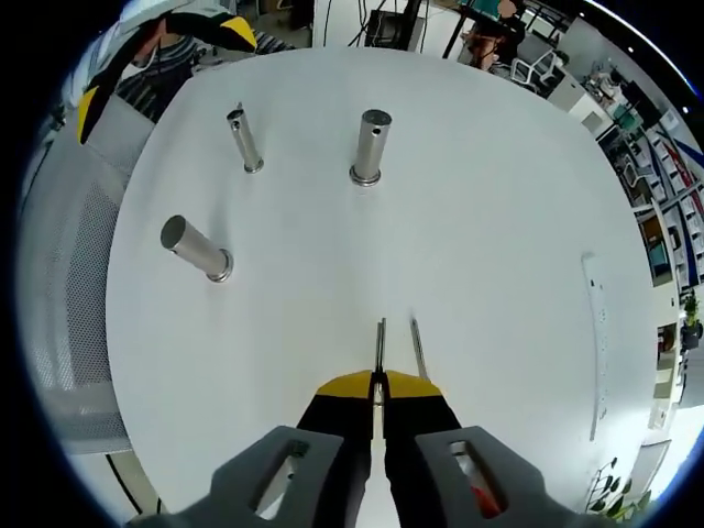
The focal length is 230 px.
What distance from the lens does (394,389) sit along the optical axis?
0.282ft

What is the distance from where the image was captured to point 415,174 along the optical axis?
0.199 meters

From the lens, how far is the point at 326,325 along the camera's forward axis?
0.504 ft

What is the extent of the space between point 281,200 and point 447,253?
141mm

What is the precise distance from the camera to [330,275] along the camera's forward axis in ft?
0.535

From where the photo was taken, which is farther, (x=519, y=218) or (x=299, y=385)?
(x=519, y=218)

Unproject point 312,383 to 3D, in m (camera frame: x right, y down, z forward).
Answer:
(-0.037, 0.077, 0.141)

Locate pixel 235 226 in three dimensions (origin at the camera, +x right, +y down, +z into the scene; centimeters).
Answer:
(-10.4, -3.4, 16.3)

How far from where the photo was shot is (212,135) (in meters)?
0.185

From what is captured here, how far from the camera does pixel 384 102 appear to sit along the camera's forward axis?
226 mm

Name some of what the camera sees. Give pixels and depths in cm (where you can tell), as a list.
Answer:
- spare cotter pin (418, 347): 15.8 cm
- loose cotter pin (380, 343)

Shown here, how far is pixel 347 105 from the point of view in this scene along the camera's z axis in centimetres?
21.7

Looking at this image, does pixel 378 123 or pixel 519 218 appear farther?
pixel 519 218

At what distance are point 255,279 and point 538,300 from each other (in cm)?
25.3

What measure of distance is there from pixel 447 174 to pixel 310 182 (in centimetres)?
12.9

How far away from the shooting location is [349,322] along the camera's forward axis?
0.512 feet

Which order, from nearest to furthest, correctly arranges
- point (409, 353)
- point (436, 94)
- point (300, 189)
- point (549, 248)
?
point (409, 353), point (300, 189), point (549, 248), point (436, 94)

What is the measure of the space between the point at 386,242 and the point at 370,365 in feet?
0.298
